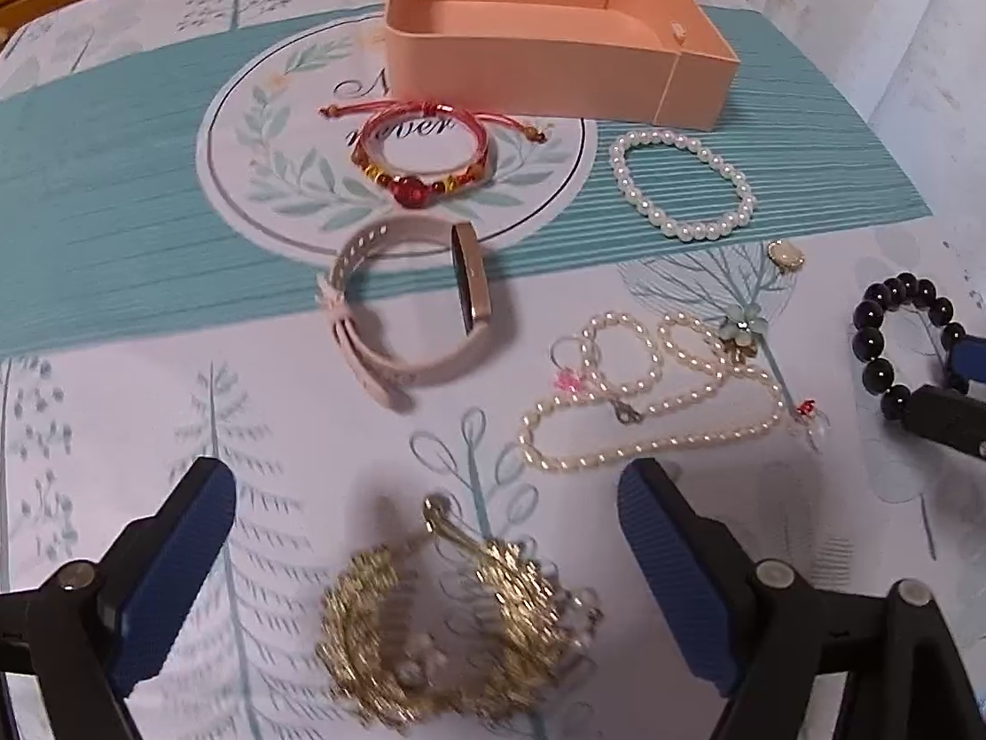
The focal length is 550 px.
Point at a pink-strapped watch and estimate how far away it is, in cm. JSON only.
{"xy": [380, 374], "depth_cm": 17.9}
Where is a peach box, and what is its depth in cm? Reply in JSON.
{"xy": [498, 54], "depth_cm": 23.0}
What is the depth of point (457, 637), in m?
0.144
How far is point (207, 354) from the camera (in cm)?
19.3
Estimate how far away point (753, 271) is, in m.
0.214
